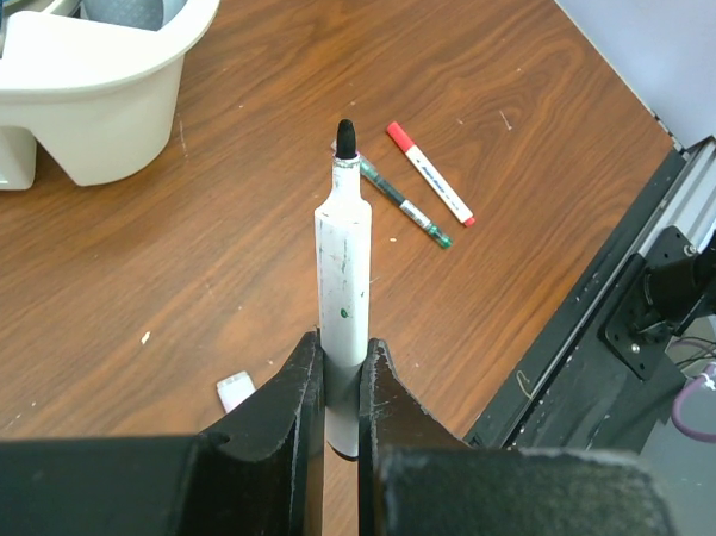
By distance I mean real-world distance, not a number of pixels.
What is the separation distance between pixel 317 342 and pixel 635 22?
0.709m

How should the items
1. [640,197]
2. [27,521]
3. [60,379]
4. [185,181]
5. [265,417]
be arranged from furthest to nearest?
[640,197]
[185,181]
[60,379]
[265,417]
[27,521]

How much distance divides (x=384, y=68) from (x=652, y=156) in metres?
0.377

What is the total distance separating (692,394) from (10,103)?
0.610 meters

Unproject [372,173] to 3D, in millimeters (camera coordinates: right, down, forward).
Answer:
(13, -85, 420)

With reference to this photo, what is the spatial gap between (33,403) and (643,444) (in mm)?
507

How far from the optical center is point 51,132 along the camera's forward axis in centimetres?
24.7

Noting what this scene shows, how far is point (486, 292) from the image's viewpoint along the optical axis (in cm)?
43.2

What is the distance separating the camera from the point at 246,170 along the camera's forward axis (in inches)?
15.15

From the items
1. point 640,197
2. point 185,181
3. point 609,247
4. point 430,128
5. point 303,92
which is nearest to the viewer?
point 185,181

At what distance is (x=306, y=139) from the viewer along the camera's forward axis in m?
0.413

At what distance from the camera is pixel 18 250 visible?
0.313 metres

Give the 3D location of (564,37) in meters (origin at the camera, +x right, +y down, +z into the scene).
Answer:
(0.268, -0.300, 0.591)

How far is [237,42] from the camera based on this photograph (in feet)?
1.373

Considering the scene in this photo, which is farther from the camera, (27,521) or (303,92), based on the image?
(303,92)

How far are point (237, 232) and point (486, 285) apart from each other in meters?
0.230

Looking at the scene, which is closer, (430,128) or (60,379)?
(60,379)

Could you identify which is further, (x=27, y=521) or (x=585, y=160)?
(x=585, y=160)

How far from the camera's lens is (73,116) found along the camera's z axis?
0.776ft

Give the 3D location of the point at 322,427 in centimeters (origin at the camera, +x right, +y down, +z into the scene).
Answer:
(-0.9, 4.2, 12.1)

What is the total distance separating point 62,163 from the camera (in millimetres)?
284

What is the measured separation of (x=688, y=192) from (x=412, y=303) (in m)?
0.441

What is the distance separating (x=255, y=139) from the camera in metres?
0.396
